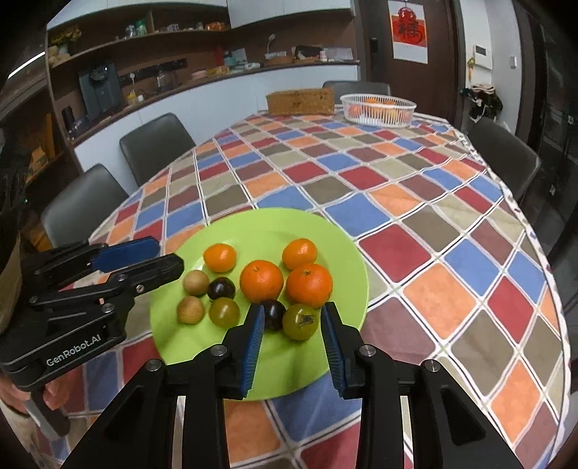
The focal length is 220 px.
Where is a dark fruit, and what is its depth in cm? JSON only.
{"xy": [221, 287], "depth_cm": 19.4}
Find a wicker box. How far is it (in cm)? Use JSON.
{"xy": [316, 100], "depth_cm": 67.9}
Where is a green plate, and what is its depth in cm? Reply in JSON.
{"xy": [288, 365], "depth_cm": 15.0}
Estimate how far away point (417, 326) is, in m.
0.168
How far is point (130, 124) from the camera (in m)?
0.732
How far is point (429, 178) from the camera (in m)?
0.333
